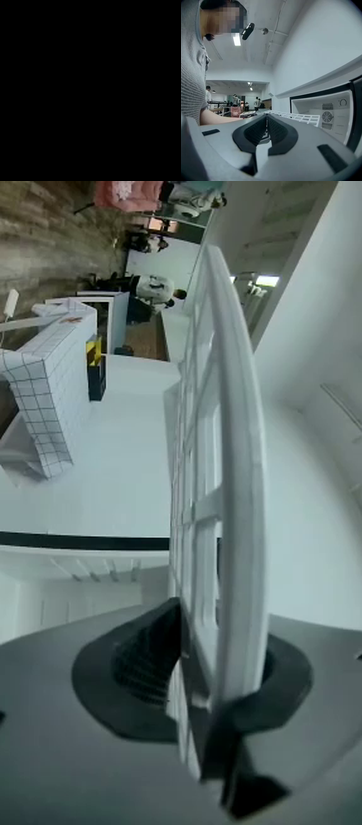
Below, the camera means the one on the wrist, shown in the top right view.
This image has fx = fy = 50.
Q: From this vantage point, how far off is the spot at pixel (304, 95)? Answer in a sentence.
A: The spot at pixel (304, 95) has a depth from the camera of 0.31 meters.
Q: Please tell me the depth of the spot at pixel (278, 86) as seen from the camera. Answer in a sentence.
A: From the viewpoint of this photo, the spot at pixel (278, 86) is 2.07 meters away.
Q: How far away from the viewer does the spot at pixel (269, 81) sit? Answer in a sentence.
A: From where the picture was taken, the spot at pixel (269, 81) is about 2.49 meters away.
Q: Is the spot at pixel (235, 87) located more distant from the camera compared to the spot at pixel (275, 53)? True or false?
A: True.
